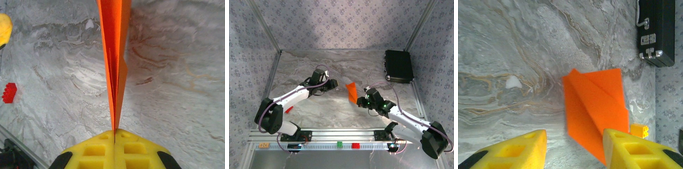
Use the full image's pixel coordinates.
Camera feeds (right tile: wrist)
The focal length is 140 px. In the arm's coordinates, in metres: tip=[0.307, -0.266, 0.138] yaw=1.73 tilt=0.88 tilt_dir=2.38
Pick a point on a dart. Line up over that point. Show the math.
Dart: pixel (593, 113)
Spot straight below the gripper: (510, 113)
Gap right in the picture ≈ 0.101 m
Gap up in the picture ≈ -0.003 m
Picture right, in the arm's axes = (cos(yaw), sin(yaw)) = (cos(1.73), sin(1.73)) = (-0.159, 0.987)
Picture up, in the arm's axes = (-sin(yaw), cos(yaw)) = (-0.987, -0.159)
Move = gap right × picture right + gap up × picture up = 0.101 × (-0.159, 0.987) + (-0.003) × (-0.987, -0.159) = (-0.013, 0.100) m
New position = tip + move = (0.307, -0.266) + (-0.013, 0.100) = (0.294, -0.166) m
Distance to move = √((-0.013)² + 0.100²) = 0.101 m
Lined up before moving (within 0.02 m)? 0.101 ≥ 0.02, so no
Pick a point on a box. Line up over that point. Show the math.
Box: pixel (656, 31)
Spot straight below the gripper: (510, 113)
Gap right in the picture ≈ 0.384 m
Gap up in the picture ≈ 0.201 m
Picture right, in the arm's axes = (cos(yaw), sin(yaw)) = (cos(1.73), sin(1.73)) = (-0.159, 0.987)
Picture up, in the arm's axes = (-sin(yaw), cos(yaw)) = (-0.987, -0.159)
Move = gap right × picture right + gap up × picture up = 0.384 × (-0.159, 0.987) + 0.201 × (-0.987, -0.159) = (-0.259, 0.347) m
New position = tip + move = (0.307, -0.266) + (-0.259, 0.347) = (0.048, 0.081) m
Distance to move = √((-0.259)² + 0.347²) = 0.433 m
Lined up before moving (within 0.02 m)? 0.433 ≥ 0.02, so no
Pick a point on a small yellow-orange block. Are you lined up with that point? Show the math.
Small yellow-orange block: pixel (639, 129)
Spot straight below the gripper: (510, 113)
Gap right in the picture ≈ 0.355 m
Gap up in the picture ≈ -0.085 m
Picture right, in the arm's axes = (cos(yaw), sin(yaw)) = (cos(1.73), sin(1.73)) = (-0.159, 0.987)
Picture up, in the arm's axes = (-sin(yaw), cos(yaw)) = (-0.987, -0.159)
Move = gap right × picture right + gap up × picture up = 0.355 × (-0.159, 0.987) + (-0.085) × (-0.987, -0.159) = (0.027, 0.364) m
New position = tip + move = (0.307, -0.266) + (0.027, 0.364) = (0.334, 0.098) m
Distance to move = √(0.027² + 0.364²) = 0.365 m
Lined up (within 0.02 m)? 0.365 ≥ 0.02, so no
